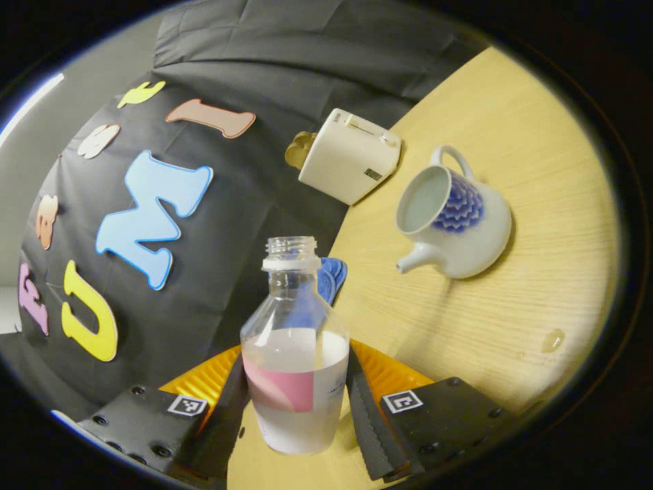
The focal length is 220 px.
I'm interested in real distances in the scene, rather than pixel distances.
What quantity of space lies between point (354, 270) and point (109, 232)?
676 mm

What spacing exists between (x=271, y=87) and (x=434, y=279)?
86.2cm

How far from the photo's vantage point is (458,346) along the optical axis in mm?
120

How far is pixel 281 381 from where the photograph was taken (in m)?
0.084

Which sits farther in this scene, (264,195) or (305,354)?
(264,195)

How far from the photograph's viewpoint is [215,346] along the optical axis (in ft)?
1.506

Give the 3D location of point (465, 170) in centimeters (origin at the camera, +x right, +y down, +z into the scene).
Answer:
(12.1, -7.0, 14.7)

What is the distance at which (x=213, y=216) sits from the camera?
0.492 meters

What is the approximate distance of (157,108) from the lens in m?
0.466

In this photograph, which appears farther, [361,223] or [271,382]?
[361,223]

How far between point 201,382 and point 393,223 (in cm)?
32.5

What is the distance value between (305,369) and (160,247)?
554mm

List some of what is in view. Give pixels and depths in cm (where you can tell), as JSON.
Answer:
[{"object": "open teapot", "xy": [453, 222], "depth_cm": 11.4}, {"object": "counter", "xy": [507, 320]}]

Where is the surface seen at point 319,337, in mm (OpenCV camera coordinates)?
(-2, 50, 96)

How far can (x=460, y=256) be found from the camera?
0.128 meters

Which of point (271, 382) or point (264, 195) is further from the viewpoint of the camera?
point (264, 195)

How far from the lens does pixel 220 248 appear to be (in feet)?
1.612

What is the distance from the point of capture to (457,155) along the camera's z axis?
144 millimetres
